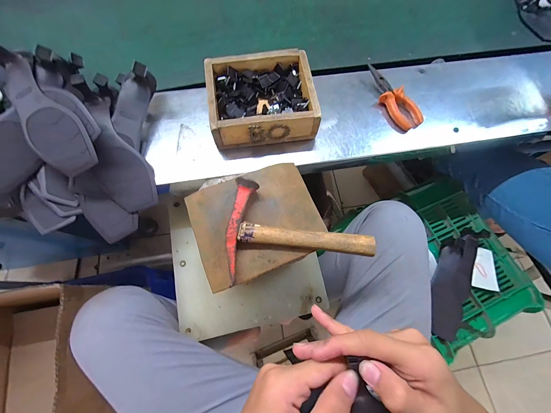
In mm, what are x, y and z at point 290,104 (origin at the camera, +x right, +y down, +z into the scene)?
(27, -180, 431)

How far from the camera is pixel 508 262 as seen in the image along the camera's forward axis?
0.600 meters

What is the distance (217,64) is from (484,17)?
667mm

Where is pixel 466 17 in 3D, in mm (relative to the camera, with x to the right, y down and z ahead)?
(468, -463, 601)

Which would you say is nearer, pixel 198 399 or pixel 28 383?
pixel 198 399

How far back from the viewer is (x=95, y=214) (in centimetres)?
39.2

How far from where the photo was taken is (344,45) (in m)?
0.573

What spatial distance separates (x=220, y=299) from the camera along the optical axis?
46.4cm

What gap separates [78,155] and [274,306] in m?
0.401

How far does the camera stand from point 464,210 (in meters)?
0.657

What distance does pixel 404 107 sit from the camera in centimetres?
47.2

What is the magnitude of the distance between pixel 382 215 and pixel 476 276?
0.328 metres

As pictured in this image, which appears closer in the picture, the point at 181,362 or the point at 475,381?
the point at 181,362

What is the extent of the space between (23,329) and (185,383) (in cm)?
62.1

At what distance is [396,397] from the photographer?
168mm

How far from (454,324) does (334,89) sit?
23.05 inches

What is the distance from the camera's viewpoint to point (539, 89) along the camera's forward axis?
509 mm

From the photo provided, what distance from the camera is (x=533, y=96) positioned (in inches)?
19.55

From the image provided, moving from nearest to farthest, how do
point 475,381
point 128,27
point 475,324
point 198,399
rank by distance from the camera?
point 198,399
point 475,324
point 128,27
point 475,381

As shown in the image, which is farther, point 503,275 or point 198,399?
point 503,275

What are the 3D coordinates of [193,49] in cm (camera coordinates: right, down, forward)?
(-19.4, -37.2, 58.2)

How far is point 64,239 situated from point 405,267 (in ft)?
4.278

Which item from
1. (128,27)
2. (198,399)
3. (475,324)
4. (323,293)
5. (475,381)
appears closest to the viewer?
(198,399)
